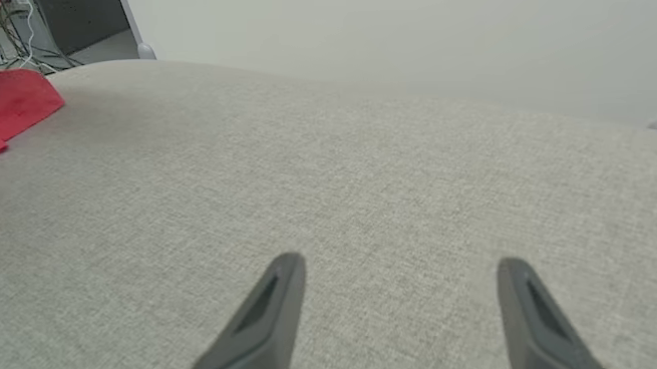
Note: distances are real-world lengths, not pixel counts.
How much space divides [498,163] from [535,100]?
40.0cm

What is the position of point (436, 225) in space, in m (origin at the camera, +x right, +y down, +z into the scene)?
(0.047, 0.017, 0.209)

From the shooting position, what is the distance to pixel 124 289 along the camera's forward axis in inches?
8.22

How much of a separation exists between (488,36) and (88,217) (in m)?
0.505

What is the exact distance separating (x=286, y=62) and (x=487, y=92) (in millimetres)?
366

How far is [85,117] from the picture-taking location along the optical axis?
0.404 metres

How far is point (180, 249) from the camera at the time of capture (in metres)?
0.226

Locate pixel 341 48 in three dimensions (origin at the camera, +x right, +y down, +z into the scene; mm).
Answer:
(22, -203, 771)

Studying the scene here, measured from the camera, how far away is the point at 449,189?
233 mm

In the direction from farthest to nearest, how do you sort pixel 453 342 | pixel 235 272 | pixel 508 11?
pixel 508 11, pixel 235 272, pixel 453 342

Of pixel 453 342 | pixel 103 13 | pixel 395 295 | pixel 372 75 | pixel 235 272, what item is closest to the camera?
pixel 453 342

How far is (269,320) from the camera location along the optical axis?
0.087m

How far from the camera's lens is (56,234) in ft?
0.838

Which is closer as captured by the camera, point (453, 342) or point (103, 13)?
point (453, 342)

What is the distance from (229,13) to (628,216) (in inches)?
32.19

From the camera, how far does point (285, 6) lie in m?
0.804

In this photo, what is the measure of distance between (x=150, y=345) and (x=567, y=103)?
0.551m

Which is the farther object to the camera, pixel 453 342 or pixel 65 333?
pixel 65 333

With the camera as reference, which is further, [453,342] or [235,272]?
[235,272]

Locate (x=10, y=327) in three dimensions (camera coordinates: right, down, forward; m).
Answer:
(-0.122, 0.056, 0.202)

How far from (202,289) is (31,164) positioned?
7.81 inches

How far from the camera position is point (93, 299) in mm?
207

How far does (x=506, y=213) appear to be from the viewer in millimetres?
210
